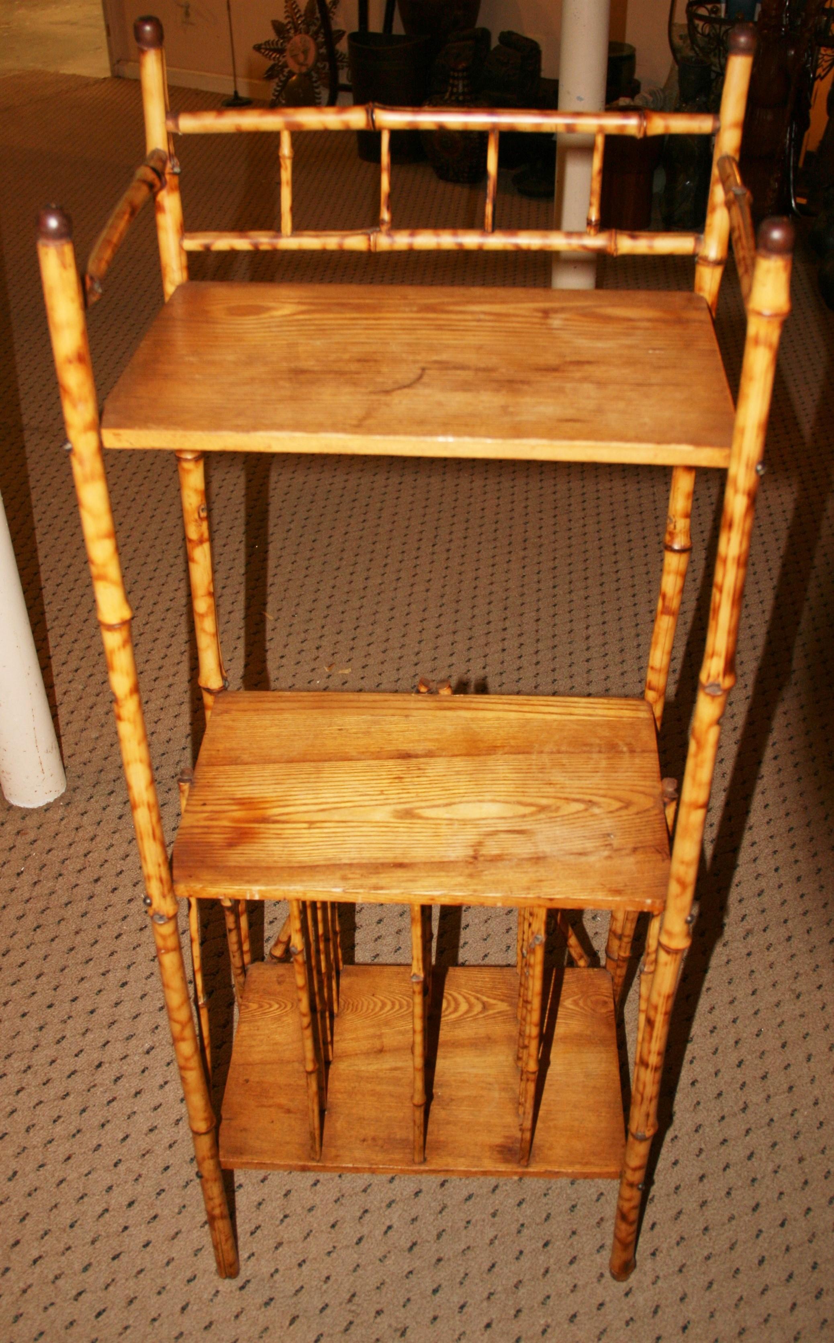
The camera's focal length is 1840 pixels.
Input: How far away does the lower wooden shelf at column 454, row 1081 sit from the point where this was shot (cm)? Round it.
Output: 176 centimeters, roughly.
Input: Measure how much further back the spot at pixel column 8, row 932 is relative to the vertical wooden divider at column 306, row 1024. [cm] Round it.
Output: Approximately 47 centimeters.
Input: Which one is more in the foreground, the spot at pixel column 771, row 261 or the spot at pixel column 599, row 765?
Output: Looks like the spot at pixel column 771, row 261.
